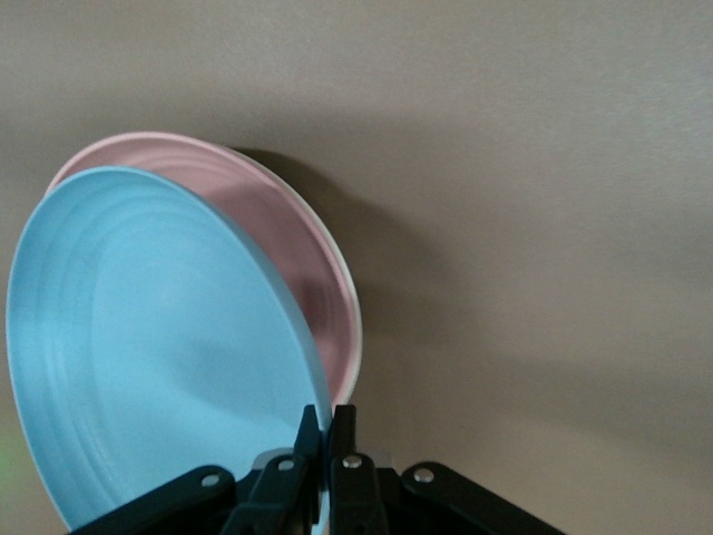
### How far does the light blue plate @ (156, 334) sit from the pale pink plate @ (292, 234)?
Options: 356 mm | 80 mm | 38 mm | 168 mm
80 mm

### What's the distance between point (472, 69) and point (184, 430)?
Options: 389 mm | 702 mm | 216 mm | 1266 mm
216 mm

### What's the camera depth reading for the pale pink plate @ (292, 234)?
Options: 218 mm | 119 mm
218 mm

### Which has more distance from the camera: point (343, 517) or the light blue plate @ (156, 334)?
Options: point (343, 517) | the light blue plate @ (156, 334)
the light blue plate @ (156, 334)

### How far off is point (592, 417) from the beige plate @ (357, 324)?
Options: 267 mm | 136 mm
136 mm

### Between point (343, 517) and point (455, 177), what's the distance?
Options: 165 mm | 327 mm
165 mm

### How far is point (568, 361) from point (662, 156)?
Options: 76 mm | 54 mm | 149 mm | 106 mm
106 mm

